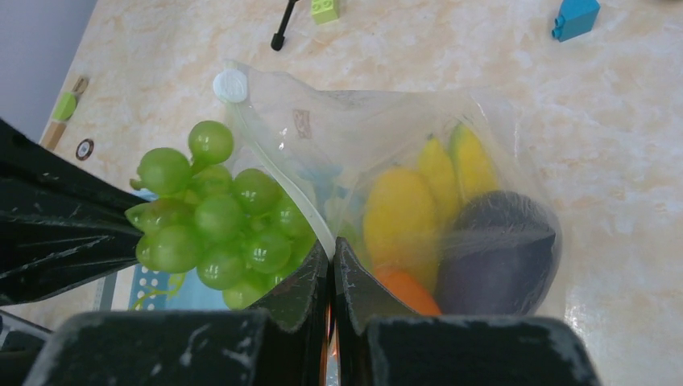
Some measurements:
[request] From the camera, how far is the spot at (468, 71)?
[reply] It's about 0.38 m away.
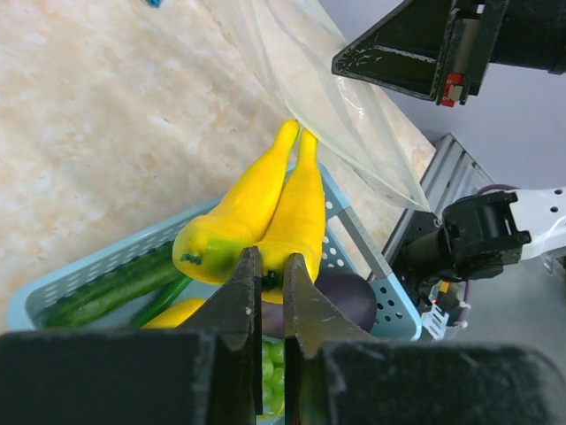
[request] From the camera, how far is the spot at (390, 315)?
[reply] It's about 0.40 m away.
